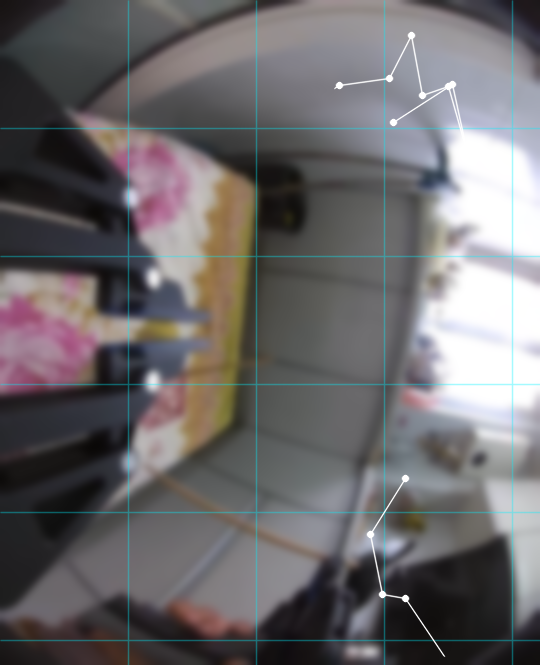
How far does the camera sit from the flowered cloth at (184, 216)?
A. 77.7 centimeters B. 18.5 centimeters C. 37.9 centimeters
C
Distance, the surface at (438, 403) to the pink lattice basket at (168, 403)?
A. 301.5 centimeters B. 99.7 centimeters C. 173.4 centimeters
C
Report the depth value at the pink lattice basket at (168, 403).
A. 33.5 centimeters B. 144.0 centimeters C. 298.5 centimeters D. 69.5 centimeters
A
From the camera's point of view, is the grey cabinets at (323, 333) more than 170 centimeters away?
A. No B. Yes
A
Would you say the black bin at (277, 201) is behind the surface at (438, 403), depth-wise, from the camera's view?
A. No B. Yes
A
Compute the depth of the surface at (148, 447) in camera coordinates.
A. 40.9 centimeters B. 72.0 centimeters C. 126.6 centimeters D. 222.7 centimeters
A
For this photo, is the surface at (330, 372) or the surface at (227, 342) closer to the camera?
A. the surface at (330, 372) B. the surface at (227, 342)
B
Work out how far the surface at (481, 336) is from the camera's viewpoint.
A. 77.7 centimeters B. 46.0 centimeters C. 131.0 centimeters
C
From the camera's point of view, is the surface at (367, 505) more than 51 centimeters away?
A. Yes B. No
A
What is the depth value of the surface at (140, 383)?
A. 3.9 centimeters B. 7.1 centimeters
B
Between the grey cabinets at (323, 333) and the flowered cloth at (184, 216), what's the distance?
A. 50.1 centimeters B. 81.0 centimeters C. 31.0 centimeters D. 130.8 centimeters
B
